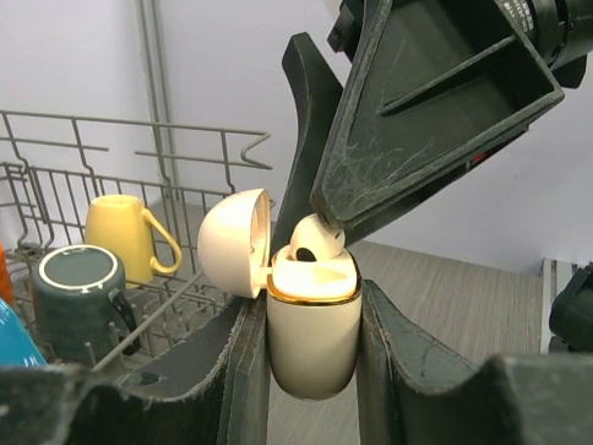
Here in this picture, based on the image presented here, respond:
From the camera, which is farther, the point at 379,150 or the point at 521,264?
the point at 521,264

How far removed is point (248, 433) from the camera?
0.09m

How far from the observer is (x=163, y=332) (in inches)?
21.57

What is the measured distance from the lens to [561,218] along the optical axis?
2.313 ft

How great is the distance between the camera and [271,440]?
1.470 feet

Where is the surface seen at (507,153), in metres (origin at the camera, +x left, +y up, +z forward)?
(-0.315, 0.102, 0.700)

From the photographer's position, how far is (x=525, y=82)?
14.4cm

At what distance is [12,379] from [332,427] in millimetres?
468

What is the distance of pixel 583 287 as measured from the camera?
41.9cm

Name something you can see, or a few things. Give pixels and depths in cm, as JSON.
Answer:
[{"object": "open charging case", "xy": [314, 334], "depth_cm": 10.8}]

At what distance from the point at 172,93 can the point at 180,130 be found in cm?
7.0

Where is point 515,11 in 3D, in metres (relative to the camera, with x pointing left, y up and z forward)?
(-0.085, 0.082, 0.183)

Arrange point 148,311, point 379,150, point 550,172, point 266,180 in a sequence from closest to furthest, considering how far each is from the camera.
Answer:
point 379,150
point 148,311
point 550,172
point 266,180

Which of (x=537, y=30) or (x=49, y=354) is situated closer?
(x=537, y=30)

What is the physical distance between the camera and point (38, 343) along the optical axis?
50.2 centimetres

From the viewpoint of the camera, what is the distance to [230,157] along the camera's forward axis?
3.012ft

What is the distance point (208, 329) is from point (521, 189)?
712 mm

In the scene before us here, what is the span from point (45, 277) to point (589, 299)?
500mm
